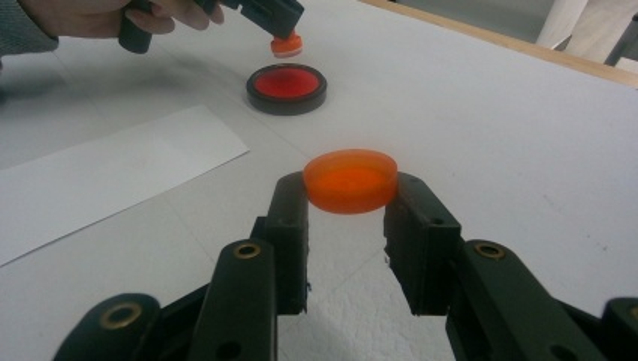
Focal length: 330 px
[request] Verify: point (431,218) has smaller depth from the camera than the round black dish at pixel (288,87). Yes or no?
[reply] Yes
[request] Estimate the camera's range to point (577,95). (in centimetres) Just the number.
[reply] 29.6
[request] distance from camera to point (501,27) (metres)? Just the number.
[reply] 1.457
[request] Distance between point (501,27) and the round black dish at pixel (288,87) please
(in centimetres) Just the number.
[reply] 158.1
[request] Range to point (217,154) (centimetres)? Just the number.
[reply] 22.9
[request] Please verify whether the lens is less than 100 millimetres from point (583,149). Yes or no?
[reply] No
